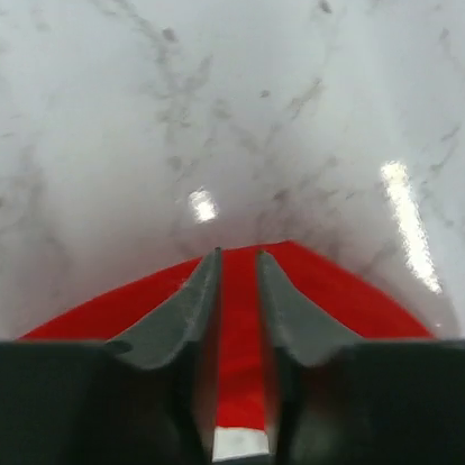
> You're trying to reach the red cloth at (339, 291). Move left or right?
right
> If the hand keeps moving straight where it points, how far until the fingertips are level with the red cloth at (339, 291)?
9.4 centimeters
